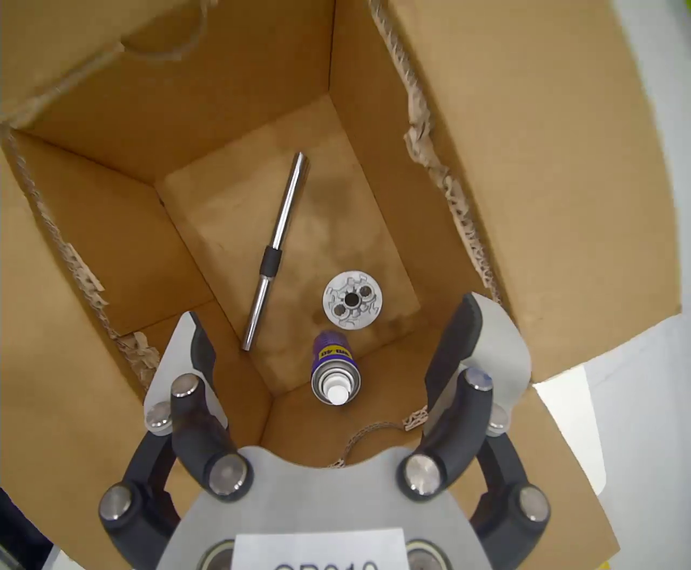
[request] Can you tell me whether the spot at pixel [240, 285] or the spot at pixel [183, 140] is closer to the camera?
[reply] The spot at pixel [183, 140]
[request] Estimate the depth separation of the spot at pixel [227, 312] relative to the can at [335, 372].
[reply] 0.085 meters
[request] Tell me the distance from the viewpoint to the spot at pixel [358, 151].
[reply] 0.278 meters
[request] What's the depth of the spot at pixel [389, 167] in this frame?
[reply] 0.224 meters
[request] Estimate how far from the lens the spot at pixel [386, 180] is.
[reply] 0.241 meters
